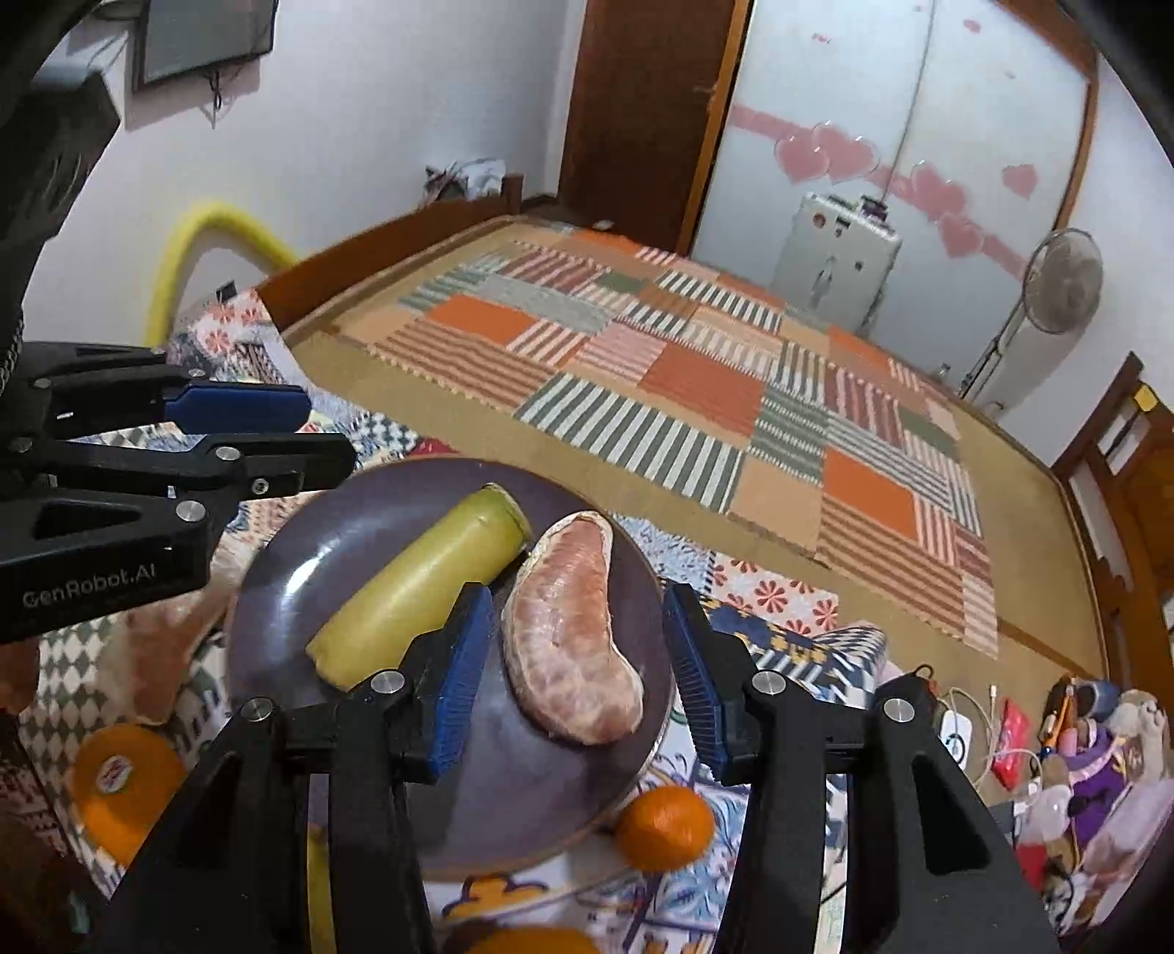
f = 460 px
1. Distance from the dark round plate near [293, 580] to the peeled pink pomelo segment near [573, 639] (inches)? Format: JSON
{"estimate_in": 5.2}
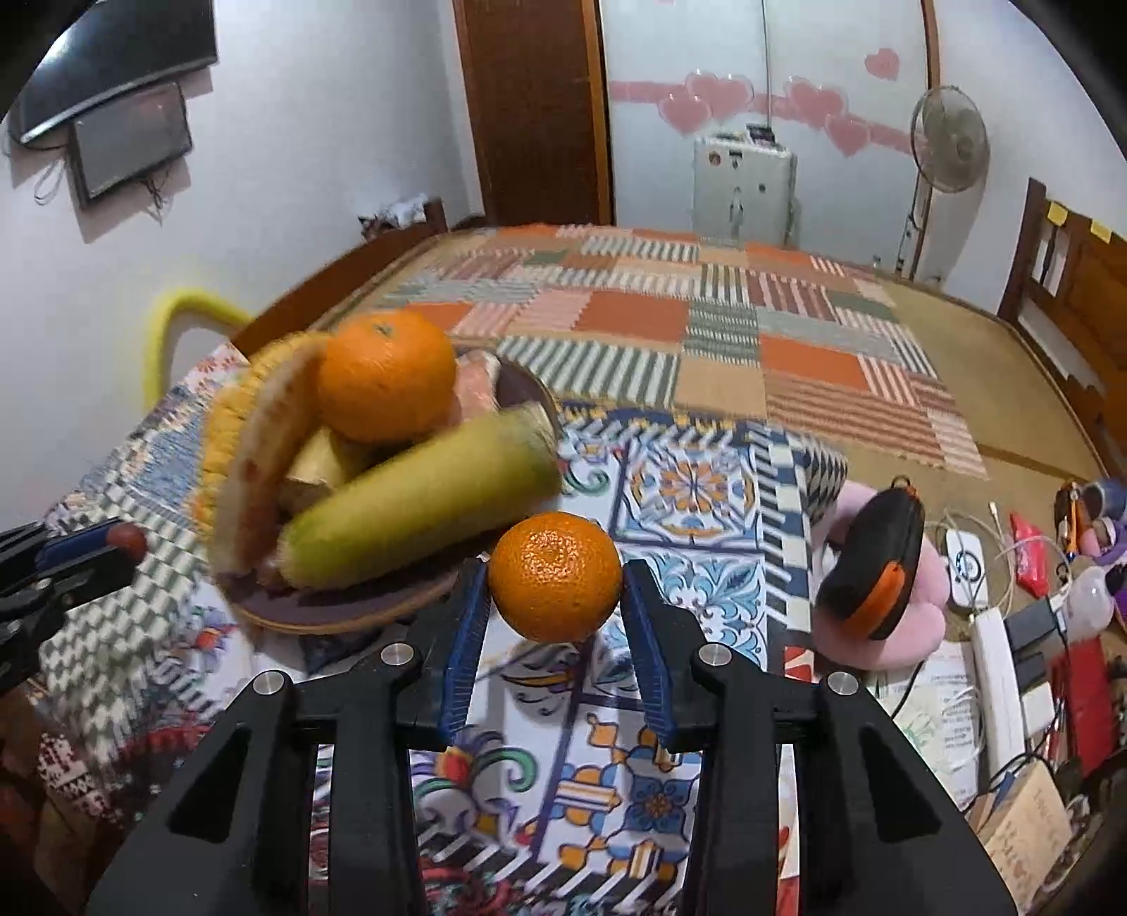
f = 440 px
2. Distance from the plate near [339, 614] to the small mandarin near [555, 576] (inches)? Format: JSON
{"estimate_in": 3.5}
